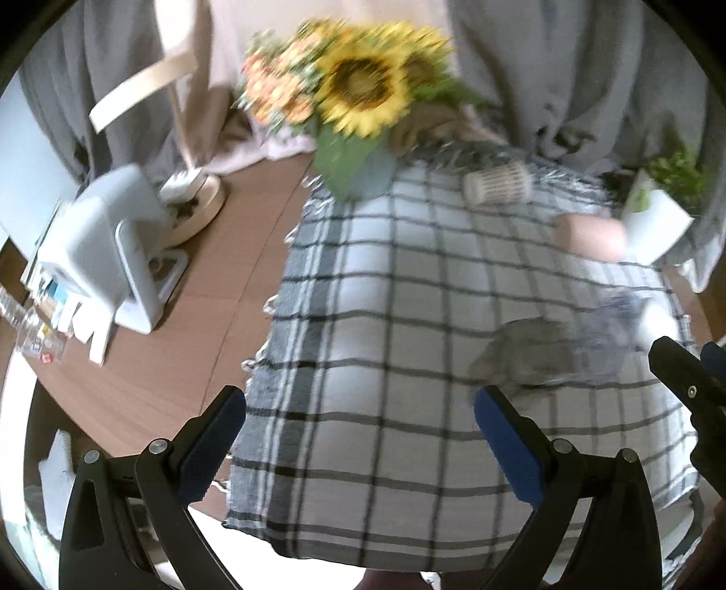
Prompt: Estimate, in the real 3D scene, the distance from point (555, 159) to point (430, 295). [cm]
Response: About 44.5 cm.

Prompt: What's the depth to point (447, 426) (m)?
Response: That's 0.227 m.

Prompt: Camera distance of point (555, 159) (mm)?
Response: Depth: 404 mm.

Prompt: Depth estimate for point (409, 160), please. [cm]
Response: Its depth is about 44.3 cm.

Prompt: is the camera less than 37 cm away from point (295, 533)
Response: yes

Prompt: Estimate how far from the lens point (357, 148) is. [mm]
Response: Around 238 mm.

